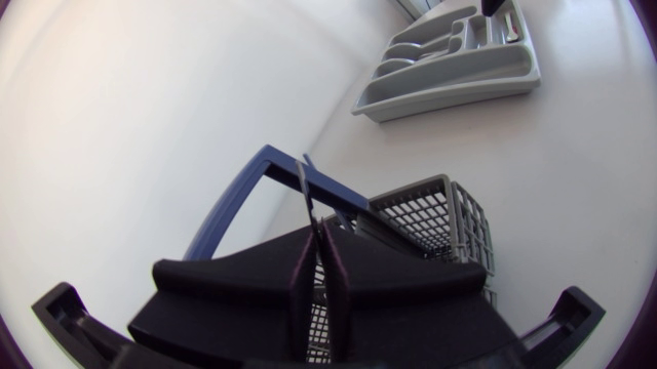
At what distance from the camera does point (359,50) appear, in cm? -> Roughly 80.8 cm
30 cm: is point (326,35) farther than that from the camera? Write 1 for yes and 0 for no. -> 1
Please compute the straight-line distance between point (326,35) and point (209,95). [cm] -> Roughly 46.5 cm
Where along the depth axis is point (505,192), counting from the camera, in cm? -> Roughly 18.2 cm
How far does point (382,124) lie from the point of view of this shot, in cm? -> Roughly 45.3 cm
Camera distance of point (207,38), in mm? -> Roughly 548 mm
